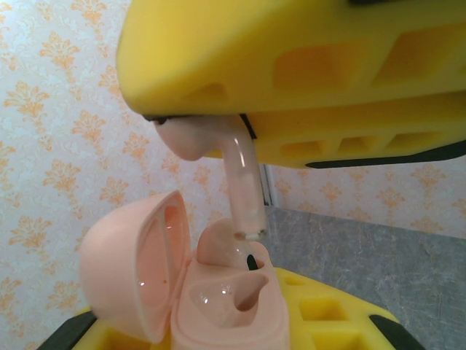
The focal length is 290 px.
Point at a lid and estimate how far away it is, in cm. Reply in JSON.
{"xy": [132, 263], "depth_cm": 4.8}
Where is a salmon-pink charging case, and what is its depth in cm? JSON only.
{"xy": [226, 307], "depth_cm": 6.0}
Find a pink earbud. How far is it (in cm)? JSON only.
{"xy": [244, 183], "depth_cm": 5.8}
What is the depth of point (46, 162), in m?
0.44
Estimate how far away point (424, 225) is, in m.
0.62
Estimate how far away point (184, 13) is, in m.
0.04
